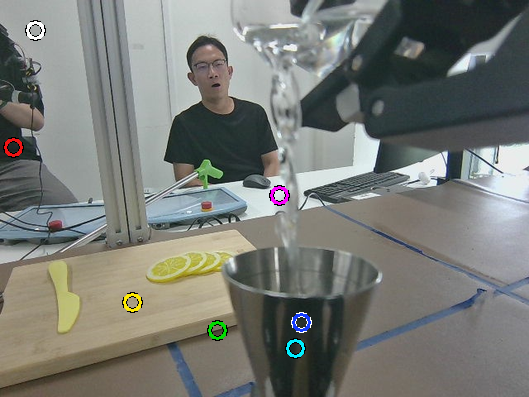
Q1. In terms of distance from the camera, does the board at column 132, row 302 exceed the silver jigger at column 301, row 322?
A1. Yes

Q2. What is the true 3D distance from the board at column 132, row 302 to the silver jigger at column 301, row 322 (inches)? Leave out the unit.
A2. 14.4

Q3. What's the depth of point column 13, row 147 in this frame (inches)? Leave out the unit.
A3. 56.6

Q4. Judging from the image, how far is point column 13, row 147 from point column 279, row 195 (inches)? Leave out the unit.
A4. 40.1

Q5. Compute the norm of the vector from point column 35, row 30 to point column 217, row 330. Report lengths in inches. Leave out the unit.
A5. 91.4

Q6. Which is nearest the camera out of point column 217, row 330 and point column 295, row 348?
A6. point column 295, row 348

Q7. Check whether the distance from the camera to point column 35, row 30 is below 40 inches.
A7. No

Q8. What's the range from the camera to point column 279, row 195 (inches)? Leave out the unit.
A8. 50.9

